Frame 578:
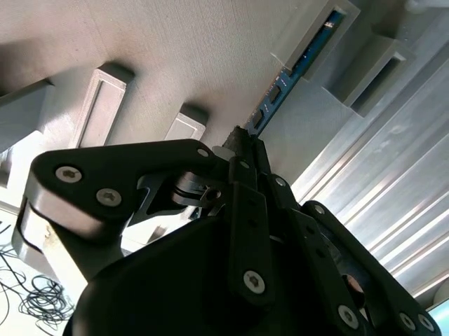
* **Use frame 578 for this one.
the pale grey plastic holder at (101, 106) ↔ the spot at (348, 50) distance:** 5.3 in
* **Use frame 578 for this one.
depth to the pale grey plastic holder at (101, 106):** 6.0 in
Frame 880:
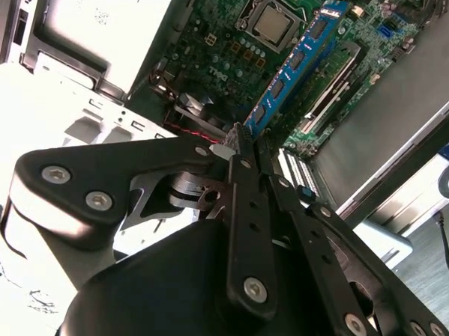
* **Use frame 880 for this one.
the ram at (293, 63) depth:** 6.4 in
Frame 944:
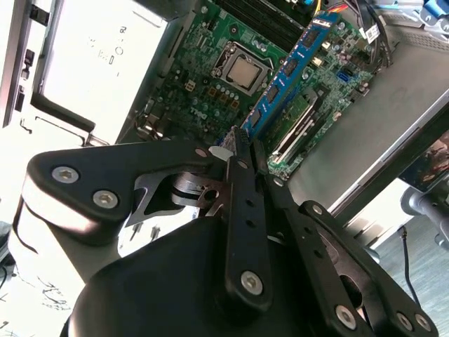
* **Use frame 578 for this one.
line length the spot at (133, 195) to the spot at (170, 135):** 3.3 in
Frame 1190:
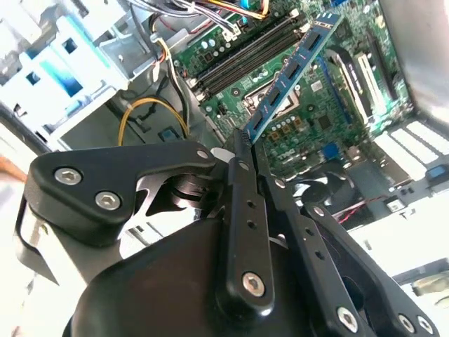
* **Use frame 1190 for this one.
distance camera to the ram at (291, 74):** 6.2 in
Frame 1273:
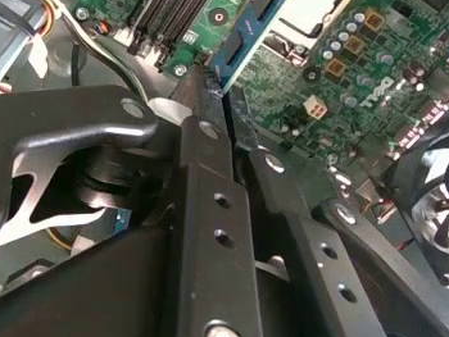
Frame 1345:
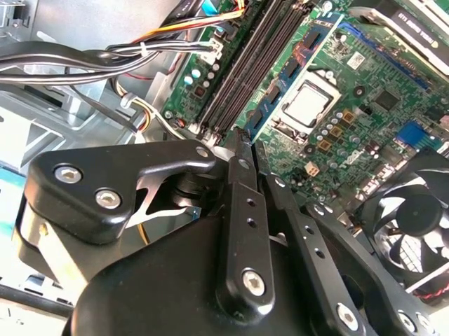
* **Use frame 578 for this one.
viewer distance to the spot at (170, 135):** 6.4 in
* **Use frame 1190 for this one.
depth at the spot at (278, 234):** 4.0 in
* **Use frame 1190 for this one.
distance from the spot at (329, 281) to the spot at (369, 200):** 9.9 in
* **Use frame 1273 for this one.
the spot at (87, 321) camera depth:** 2.7 in
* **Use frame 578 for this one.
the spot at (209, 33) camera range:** 5.5 in
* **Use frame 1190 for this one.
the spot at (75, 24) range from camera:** 7.8 in
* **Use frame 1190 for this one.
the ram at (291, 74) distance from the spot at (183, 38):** 9.1 in
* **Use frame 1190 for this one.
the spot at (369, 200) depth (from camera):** 11.6 in
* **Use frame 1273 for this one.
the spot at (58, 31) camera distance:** 12.6 in
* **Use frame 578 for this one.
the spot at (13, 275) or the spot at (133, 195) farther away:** the spot at (13, 275)
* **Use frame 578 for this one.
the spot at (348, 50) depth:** 5.7 in
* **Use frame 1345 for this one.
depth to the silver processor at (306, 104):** 10.6 in
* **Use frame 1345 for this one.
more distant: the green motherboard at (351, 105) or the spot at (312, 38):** the green motherboard at (351, 105)
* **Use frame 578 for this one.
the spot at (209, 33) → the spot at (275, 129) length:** 2.6 in
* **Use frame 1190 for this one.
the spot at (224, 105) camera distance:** 14.9 in
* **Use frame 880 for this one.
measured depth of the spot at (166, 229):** 20.7 in
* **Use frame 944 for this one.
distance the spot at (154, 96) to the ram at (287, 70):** 10.7 in
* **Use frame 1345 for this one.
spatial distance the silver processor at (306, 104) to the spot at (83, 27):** 8.7 in
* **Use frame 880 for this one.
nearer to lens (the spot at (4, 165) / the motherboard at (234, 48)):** the motherboard at (234, 48)
